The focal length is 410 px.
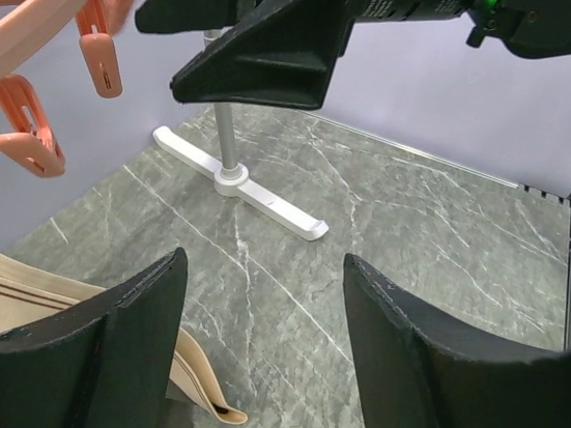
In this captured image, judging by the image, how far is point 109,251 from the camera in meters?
0.564

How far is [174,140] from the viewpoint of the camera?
72.4 cm

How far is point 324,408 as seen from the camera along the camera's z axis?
435mm

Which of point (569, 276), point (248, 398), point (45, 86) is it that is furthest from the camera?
point (569, 276)

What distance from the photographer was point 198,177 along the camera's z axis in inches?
27.03

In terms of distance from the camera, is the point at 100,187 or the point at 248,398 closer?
the point at 248,398

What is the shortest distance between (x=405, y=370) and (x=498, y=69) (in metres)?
0.746

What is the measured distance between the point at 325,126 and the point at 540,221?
417 millimetres

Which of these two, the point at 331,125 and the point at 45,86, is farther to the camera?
the point at 331,125

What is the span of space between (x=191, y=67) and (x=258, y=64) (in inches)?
1.34

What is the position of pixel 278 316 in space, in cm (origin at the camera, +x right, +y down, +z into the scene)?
(-0.9, 12.9, 51.0)

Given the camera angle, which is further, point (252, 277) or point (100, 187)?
point (100, 187)

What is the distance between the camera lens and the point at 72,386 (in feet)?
0.229

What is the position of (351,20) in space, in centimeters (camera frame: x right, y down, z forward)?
(3.5, -10.3, 21.5)

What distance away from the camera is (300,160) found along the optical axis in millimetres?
738

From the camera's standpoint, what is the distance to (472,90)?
0.724 metres

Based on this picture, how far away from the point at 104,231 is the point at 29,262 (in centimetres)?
10.3

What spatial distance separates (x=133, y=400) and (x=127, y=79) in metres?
0.646

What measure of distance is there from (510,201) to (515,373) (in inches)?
29.45

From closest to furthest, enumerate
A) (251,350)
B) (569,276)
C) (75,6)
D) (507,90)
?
1. (75,6)
2. (251,350)
3. (569,276)
4. (507,90)

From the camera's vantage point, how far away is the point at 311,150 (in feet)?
2.497

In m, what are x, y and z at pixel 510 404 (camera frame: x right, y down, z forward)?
(0.027, 0.023, 0.048)

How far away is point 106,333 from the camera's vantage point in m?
0.083
